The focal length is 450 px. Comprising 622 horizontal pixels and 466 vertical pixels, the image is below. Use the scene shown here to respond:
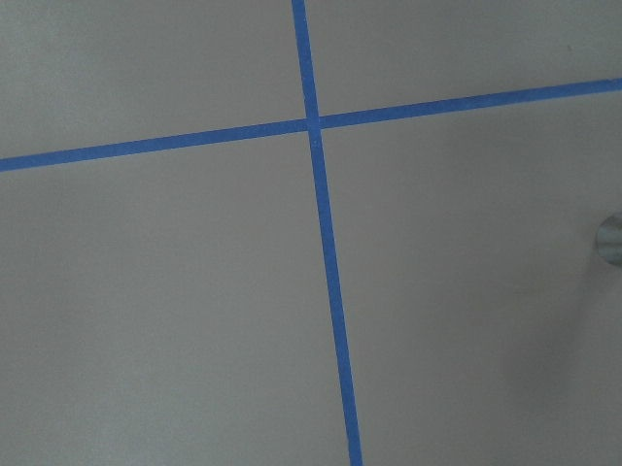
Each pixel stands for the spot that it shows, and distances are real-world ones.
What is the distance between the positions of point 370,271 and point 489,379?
128 millimetres

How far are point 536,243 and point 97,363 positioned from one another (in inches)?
14.33

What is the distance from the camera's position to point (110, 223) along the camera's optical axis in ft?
1.187

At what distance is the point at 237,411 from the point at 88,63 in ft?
0.993

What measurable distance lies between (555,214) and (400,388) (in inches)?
7.25

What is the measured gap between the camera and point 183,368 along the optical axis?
36.4 cm

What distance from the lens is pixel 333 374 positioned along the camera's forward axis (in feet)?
1.186

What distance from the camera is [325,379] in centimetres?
36.2

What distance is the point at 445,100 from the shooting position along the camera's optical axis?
353mm

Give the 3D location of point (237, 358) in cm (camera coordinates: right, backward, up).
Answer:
(-5.9, -36.3, -9.9)

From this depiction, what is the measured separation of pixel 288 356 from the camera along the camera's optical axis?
36.2 cm

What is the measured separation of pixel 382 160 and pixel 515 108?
0.111m

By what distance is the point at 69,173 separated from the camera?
1.185ft

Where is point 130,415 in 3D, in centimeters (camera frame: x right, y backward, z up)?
(-14.7, -36.6, -14.6)

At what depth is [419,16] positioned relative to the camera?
35.2 cm

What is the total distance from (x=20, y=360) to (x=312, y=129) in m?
0.302

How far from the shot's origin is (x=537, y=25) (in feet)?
1.148

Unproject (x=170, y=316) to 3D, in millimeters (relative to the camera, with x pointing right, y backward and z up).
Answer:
(-113, -363, -65)
